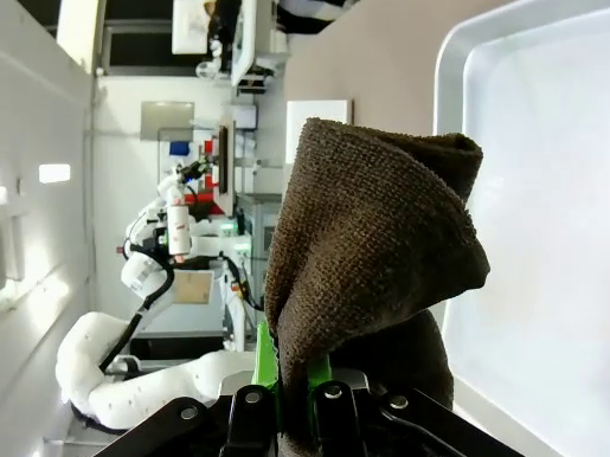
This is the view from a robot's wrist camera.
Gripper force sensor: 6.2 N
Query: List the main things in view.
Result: In view are a brown cloth held in a gripper, a white tray on a table, and white robot arms in the background.
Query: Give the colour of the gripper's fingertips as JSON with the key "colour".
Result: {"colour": "green"}
Query: Which is further into the scene, point (45, 206) or point (219, 244)?
Result: point (45, 206)
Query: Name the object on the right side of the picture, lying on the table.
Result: It is a shallow tray.
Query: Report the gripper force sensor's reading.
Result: The gripper force sensor reads 6.2 N.
Query: How much more distant from the viewpoint is the tray near (560, 161) than the cloth near (371, 245)? Roughly is fine.
Result: approx. 172 millimeters
